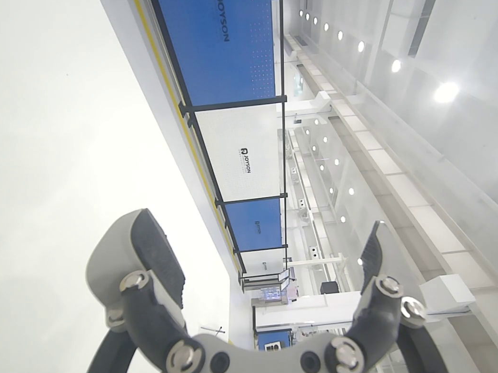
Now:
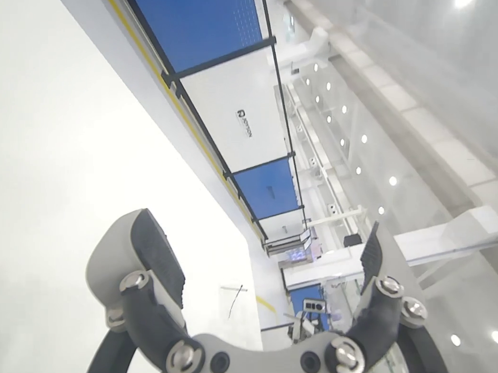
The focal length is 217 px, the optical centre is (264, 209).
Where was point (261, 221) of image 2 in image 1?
[243, 254]
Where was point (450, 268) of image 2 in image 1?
hidden
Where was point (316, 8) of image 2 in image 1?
[323, 74]
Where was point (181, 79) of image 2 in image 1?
[196, 112]
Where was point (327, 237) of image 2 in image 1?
[305, 280]
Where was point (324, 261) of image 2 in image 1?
[299, 306]
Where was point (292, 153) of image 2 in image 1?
[284, 194]
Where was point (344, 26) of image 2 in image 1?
[345, 95]
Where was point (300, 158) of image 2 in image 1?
[290, 197]
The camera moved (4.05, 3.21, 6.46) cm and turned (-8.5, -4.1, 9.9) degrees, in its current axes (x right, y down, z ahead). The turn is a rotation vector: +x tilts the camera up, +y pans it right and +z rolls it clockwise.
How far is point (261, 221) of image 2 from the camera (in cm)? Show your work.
In image 1: (243, 254)
Lens distortion: small
Corrected for the turn = (243, 254) rotated by (8.5, 4.1, -9.9) degrees = (264, 223)
Parallax in x = 264 - 261 = 3 px, too small to triangulate
Depth ≈ 387.1 cm
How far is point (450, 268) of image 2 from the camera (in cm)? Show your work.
In image 1: hidden, so can't triangulate
Depth ≈ 318.7 cm
